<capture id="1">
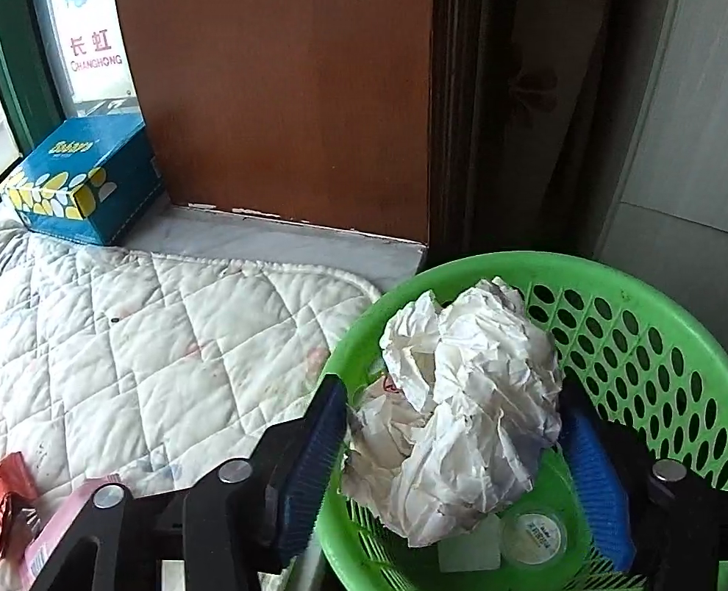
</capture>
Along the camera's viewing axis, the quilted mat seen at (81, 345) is 360 mm out.
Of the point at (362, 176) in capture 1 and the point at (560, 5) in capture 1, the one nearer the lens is the point at (362, 176) in capture 1.
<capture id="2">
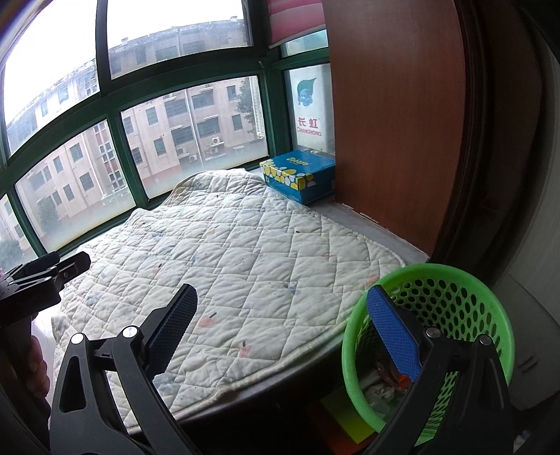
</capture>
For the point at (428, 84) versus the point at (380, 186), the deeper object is the point at (380, 186).
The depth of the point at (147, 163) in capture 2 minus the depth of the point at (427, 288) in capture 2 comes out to 401 mm.
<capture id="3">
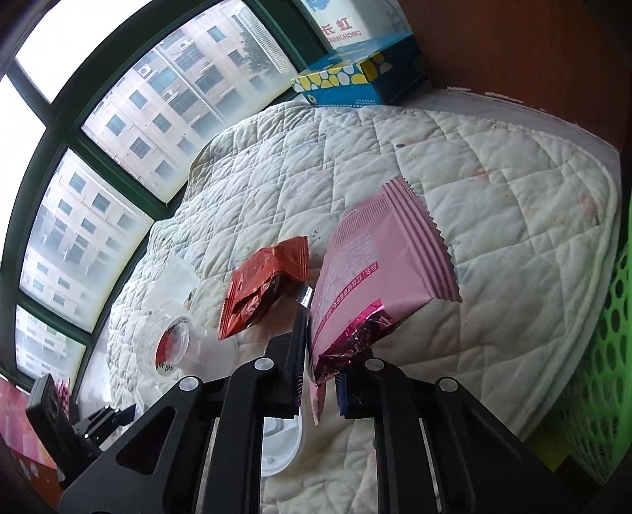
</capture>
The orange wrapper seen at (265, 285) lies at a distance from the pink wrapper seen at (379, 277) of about 133 mm.
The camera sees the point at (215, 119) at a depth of 562 mm.
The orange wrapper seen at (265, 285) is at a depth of 187 mm.
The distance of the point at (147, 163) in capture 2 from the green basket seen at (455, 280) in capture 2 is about 959 mm.
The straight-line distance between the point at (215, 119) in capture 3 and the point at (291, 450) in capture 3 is 726 mm.
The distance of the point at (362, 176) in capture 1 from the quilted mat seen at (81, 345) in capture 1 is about 299 mm.
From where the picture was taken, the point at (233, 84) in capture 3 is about 530 mm away.
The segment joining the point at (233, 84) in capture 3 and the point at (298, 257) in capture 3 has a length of 623 mm.
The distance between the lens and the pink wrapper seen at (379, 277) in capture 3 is 68 mm.
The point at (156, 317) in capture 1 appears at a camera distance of 369 mm.
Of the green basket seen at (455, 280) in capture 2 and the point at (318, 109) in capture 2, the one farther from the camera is the point at (318, 109) in capture 2.
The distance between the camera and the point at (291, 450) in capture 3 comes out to 138 mm.
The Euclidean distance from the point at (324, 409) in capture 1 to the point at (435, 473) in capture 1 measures 31 mm.
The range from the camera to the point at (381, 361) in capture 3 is 80 mm.
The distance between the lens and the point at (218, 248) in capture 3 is 329 mm.
